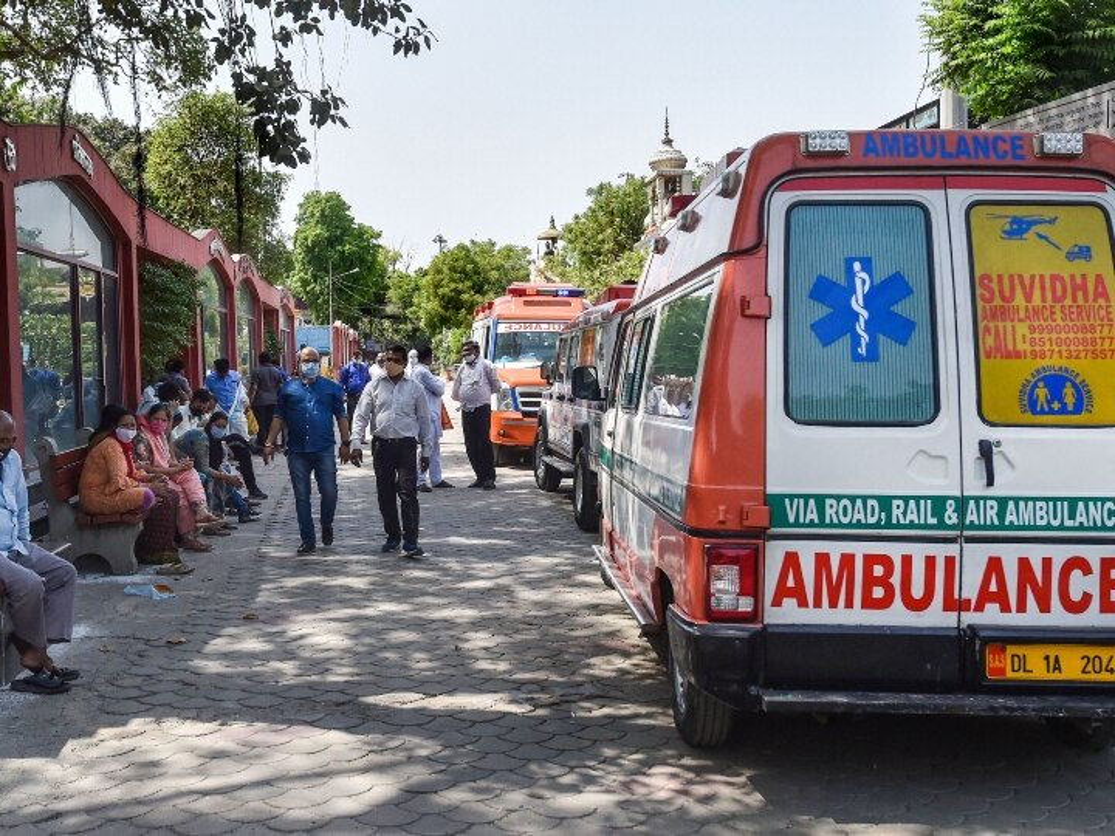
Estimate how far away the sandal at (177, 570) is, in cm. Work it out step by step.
Endpoints: (155, 572), (194, 568)
True span: about 31.2 cm
Span in pixels = sqrt((194 - 155)^2 + (572 - 568)^2) = 39 px
Focal length: about 1170 px
Depth = focal length * true span / span in pixels = 1170 * 31.2 / 39 = 936.0 cm
